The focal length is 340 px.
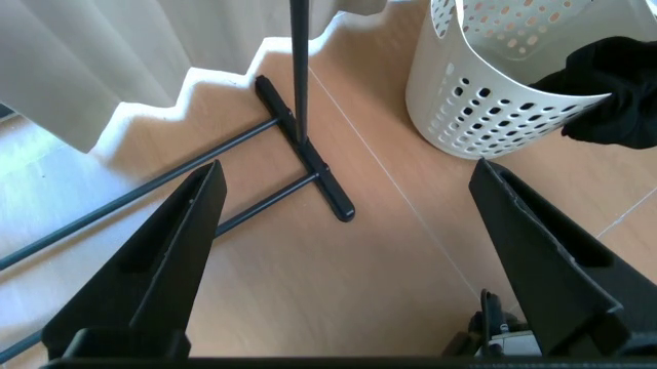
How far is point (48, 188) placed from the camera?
752mm

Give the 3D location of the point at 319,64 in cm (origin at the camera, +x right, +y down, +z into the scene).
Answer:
(-1.1, -32.0, 89.6)

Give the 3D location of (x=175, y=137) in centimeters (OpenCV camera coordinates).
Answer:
(-35.7, -11.1, 80.5)

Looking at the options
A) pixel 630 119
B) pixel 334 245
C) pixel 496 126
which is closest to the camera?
pixel 630 119

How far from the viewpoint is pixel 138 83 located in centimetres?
68.7

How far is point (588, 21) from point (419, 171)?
0.463m

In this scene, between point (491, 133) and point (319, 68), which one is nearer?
point (491, 133)

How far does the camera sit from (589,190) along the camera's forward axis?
81.5 cm

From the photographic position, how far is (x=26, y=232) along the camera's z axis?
0.717 meters

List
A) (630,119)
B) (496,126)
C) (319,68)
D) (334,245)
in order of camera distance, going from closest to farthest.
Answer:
(630,119) → (496,126) → (334,245) → (319,68)

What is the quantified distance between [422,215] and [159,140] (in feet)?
2.109

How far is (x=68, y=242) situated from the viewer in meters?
0.720

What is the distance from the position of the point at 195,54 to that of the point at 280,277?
0.544 metres

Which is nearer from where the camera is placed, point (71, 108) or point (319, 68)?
point (71, 108)

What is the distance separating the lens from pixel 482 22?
32.47 inches

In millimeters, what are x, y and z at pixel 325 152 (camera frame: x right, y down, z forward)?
(4, -77, 812)

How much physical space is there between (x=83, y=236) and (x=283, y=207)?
1.427 ft

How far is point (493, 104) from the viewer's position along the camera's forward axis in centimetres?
56.2

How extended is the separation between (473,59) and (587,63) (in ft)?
0.739

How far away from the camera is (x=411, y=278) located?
0.725 m

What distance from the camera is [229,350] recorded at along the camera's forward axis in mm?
658

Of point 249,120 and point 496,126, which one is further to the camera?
point 249,120

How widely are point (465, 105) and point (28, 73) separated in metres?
0.746
